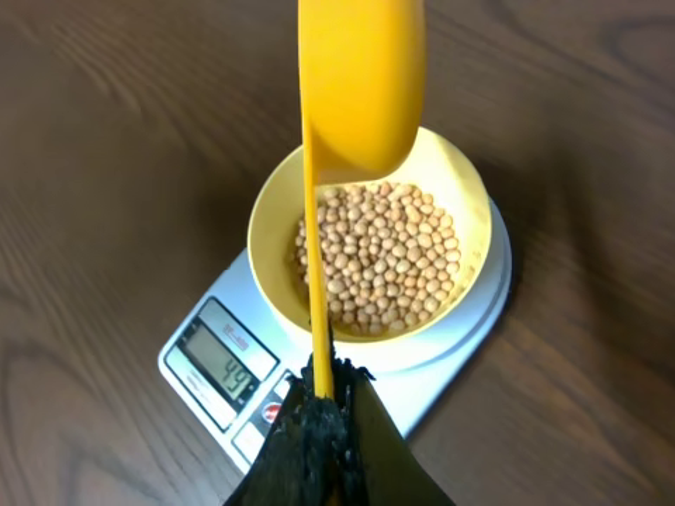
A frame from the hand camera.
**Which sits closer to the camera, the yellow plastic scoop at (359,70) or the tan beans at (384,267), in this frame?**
yellow plastic scoop

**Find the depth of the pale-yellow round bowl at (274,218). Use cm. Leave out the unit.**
24.8

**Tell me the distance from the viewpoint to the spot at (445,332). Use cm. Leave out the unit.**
23.7

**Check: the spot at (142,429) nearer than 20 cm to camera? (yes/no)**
no

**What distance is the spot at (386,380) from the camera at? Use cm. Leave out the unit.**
24.8

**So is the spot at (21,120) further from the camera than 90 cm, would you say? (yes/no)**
no

